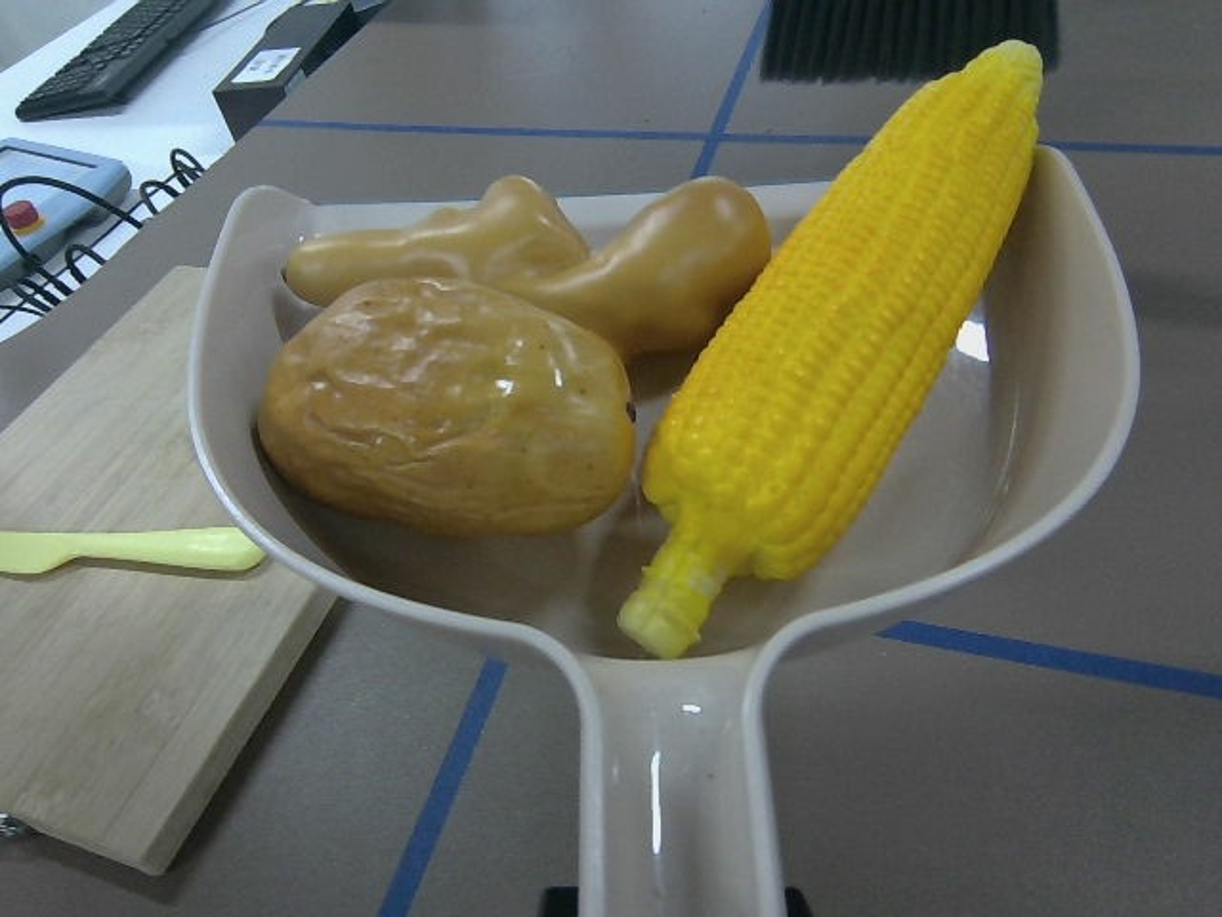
Suppose a light puff of air blows the potato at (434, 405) slightly toward the camera's right. Do the potato and the corn end up closer together or further apart? Answer: closer together
To avoid crossing, the arm entering from the image's left edge should take which object, the corn or the potato? Answer: the potato
